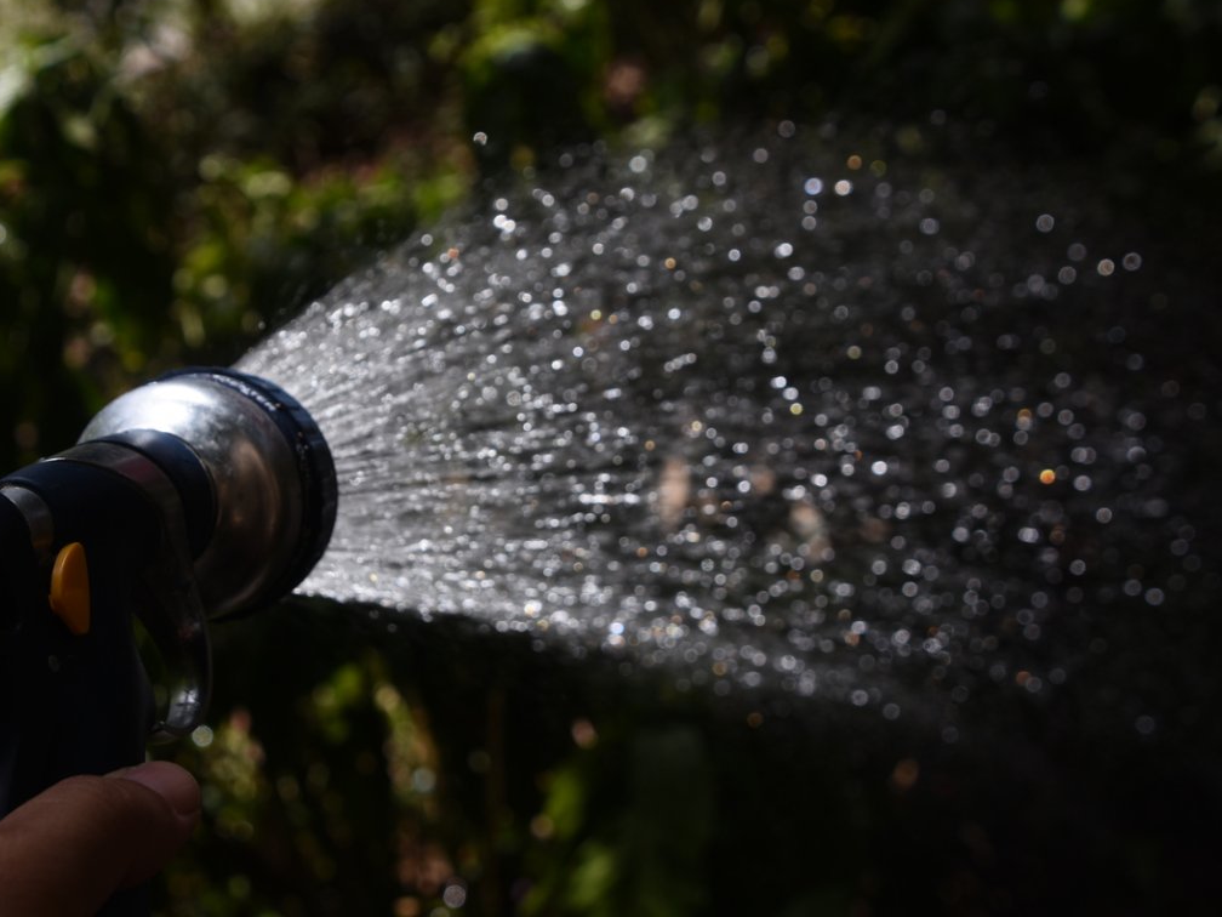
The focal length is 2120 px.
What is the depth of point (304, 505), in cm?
60.6
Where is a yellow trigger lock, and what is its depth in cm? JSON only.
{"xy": [72, 588], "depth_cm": 51.6}
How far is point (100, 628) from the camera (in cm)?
53.2
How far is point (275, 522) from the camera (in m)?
0.595
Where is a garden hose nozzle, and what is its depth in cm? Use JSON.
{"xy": [103, 574], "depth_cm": 53.4}
